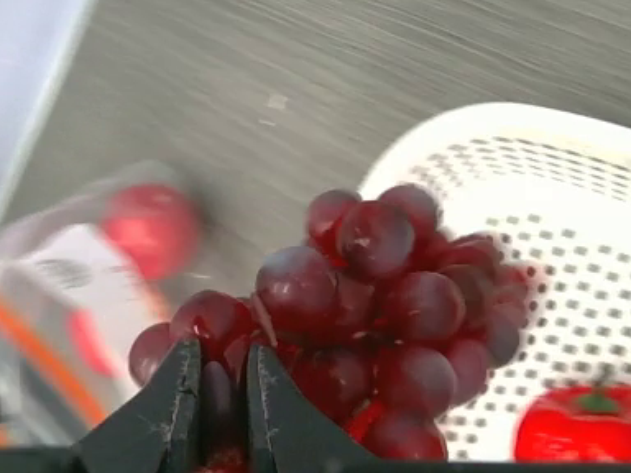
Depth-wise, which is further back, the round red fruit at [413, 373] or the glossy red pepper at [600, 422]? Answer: the glossy red pepper
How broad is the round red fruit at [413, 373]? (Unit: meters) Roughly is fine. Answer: 0.02m
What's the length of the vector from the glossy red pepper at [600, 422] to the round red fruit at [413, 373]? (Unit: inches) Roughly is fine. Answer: 8in
